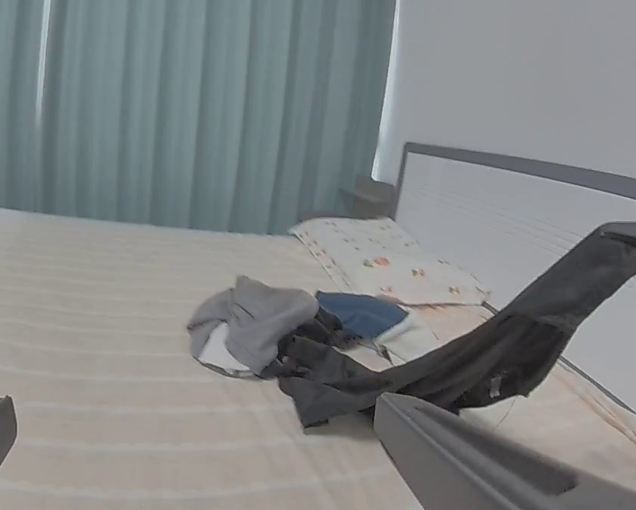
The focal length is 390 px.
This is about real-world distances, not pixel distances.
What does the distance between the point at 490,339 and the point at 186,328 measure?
0.56m

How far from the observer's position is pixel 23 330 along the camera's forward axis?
0.60m

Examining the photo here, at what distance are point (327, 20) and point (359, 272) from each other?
131.5 centimetres

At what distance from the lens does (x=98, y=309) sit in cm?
76.7

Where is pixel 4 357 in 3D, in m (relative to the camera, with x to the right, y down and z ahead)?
(-0.515, 0.193, 0.519)

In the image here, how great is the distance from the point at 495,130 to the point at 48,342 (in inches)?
52.73

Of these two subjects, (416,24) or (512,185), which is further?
(416,24)

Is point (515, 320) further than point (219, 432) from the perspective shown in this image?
No

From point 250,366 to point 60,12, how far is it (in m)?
1.78

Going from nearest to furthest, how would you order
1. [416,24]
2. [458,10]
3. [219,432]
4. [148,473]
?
[148,473], [219,432], [458,10], [416,24]

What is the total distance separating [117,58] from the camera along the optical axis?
1.48m

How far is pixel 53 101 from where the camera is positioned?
1438 mm

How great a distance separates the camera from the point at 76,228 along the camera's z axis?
1.25 m

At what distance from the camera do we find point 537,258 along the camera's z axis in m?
1.03

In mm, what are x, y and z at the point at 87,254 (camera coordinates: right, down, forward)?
(-685, 10, 1044)

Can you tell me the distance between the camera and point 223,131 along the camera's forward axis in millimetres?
1745

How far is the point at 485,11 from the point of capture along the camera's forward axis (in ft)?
3.98

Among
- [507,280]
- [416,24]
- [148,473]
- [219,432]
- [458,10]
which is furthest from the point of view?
[416,24]

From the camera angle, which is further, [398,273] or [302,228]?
[302,228]

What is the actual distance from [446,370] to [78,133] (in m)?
1.76

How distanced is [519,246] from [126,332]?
1025mm

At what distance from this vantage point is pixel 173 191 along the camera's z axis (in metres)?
1.76

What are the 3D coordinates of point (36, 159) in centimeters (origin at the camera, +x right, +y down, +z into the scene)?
(-130.5, -44.2, 148.8)
